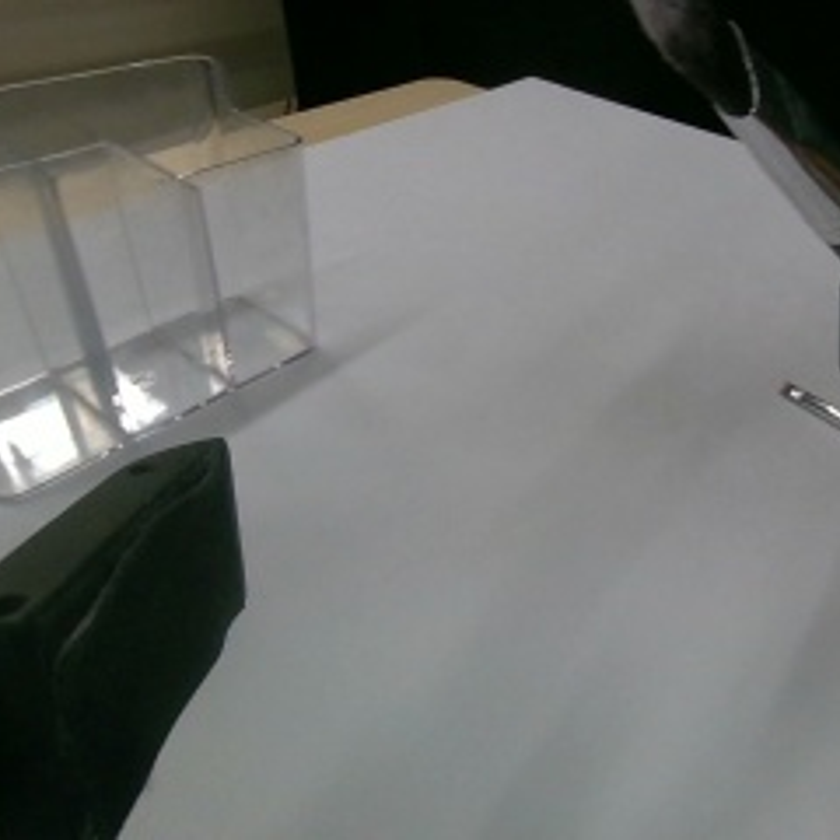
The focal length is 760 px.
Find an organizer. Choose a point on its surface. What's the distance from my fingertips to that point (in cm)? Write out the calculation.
Where the fingertips would meet: at (569, 471), depth ≈ 11.4 cm
Organizer: at (64, 215), depth ≈ 20.3 cm
Forward = object depth − fingertip depth = 20.3 − 11.4 = 8.9 cm
Right of the fingertips ≈ -12.8 cm
Down from the fingertips ≈ -6.3 cm
Distance = √(forward² + right² + down²) = √(8.9² + (-12.8)² + (-6.3)²) = 16.8 cm
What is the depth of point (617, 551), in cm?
24.0
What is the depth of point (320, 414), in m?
0.279
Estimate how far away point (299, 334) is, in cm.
29.7
